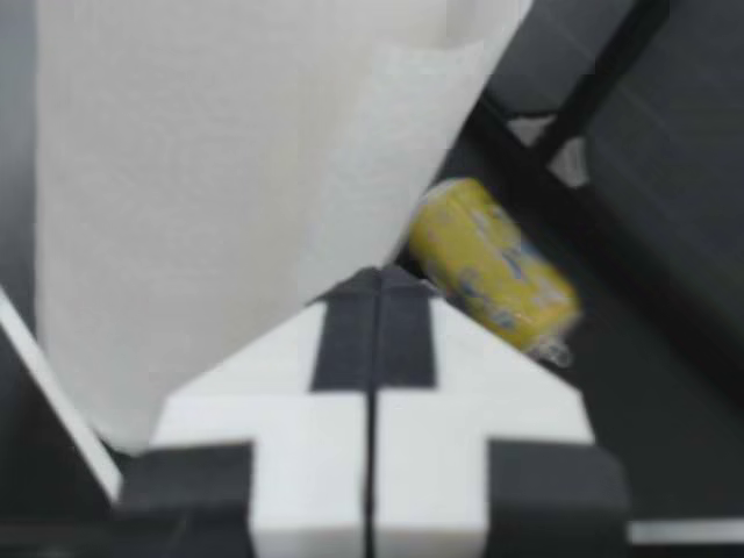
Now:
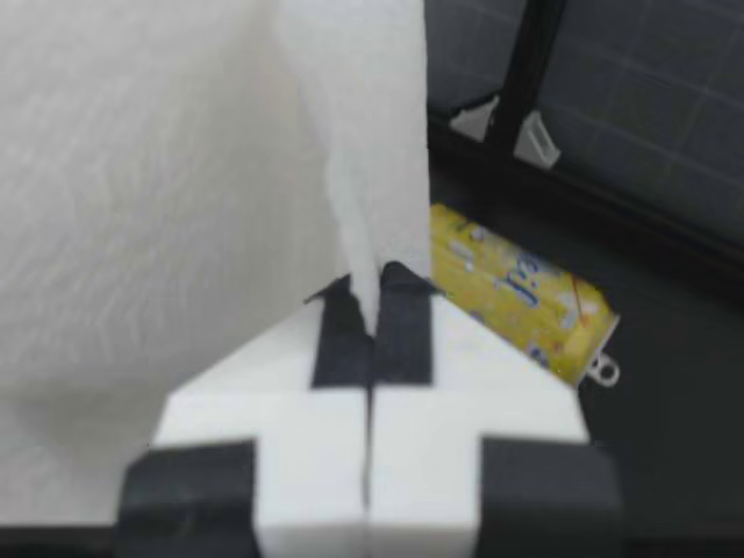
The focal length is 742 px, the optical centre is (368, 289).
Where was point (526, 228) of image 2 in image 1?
[535, 227]
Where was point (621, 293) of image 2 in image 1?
[590, 304]
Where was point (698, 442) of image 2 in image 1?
[603, 429]
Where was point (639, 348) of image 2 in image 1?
[587, 348]
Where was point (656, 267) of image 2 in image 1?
[626, 295]
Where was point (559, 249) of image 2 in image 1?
[556, 253]
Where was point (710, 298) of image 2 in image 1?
[659, 333]
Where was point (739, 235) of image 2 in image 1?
[704, 296]
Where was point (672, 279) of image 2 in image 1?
[635, 309]
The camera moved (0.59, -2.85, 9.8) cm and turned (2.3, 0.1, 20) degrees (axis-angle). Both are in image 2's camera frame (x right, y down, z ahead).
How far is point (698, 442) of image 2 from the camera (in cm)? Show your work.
Same point in image 1: (603, 429)
Lens distortion: small
With the camera's turn undone = (603, 429) rotated by (-2.3, -0.1, -20) degrees = (642, 370)
Shift in y = 370 - 442 = -72 px
Pixels from centre = 370 - 289 = 81 px
Depth = (focal length · move down - pixels from centre · move ahead) / shift = (742 · (-2.85) - 81 · 9.8) / (-72) = (-2114.7 - 793.8) / (-72) = -2908.5 / (-72) = 40.4 cm
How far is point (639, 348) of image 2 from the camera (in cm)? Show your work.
Same point in image 1: (587, 348)
Lens distortion: small
With the camera's turn undone = (587, 348) rotated by (-2.3, -0.1, -20) degrees = (598, 299)
Shift in y = 299 - 348 = -49 px
Pixels from centre = 299 - 289 = 10 px
Depth = (focal length · move down - pixels from centre · move ahead) / shift = (742 · (-2.85) - 10 · 9.8) / (-49) = (-2114.7 - 98) / (-49) = -2212.7 / (-49) = 45.2 cm
